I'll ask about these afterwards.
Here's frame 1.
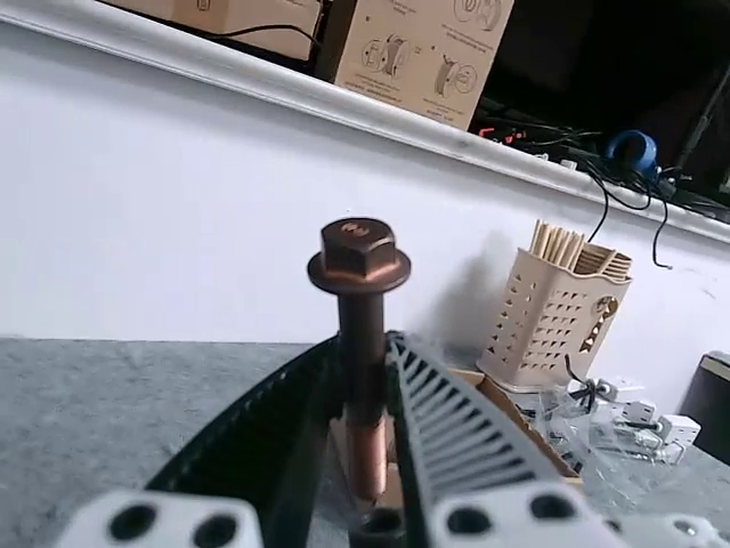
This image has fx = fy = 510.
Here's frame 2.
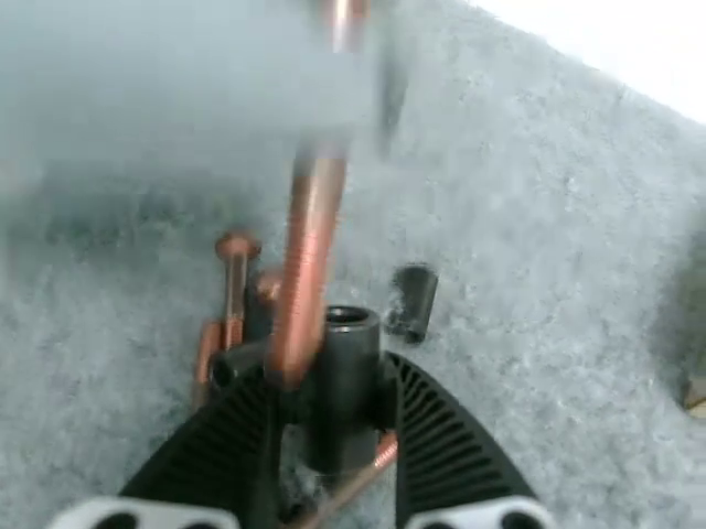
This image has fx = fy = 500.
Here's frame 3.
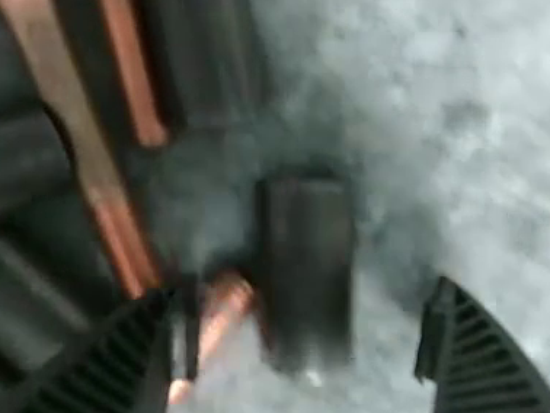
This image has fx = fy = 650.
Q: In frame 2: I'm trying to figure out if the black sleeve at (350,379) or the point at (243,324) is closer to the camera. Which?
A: the black sleeve at (350,379)
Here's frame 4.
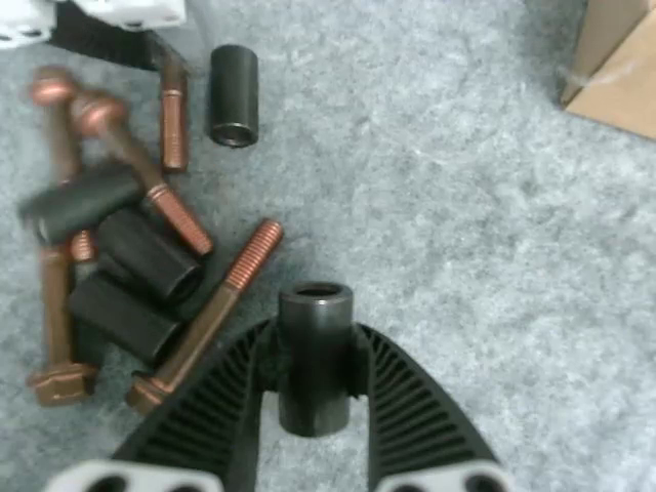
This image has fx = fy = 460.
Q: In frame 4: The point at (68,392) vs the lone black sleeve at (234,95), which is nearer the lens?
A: the point at (68,392)
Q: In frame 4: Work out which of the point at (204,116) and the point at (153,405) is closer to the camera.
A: the point at (153,405)
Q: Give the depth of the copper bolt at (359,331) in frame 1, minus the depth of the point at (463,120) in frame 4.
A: -2.5 inches
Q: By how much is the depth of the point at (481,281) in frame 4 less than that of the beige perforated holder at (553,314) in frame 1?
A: 20.4 inches
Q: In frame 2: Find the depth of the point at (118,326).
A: roughly 7.8 inches
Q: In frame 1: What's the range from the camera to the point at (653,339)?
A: roughly 41.0 inches
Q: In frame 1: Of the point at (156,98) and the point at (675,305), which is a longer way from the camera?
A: the point at (675,305)
